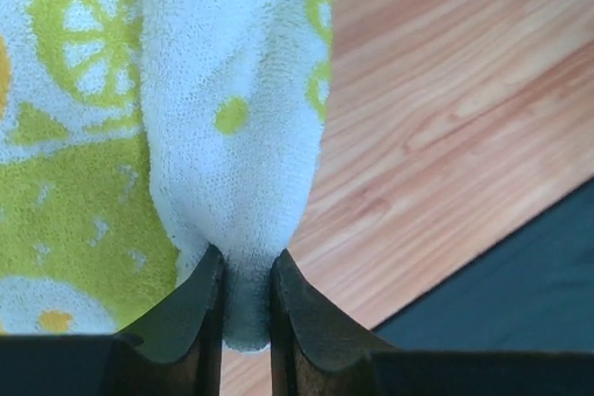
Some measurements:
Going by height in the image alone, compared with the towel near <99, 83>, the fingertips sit lower.
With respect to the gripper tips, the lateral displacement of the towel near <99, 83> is 4 cm left.
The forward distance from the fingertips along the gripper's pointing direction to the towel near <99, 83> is 3 cm.
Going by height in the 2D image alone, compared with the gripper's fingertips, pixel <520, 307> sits lower.
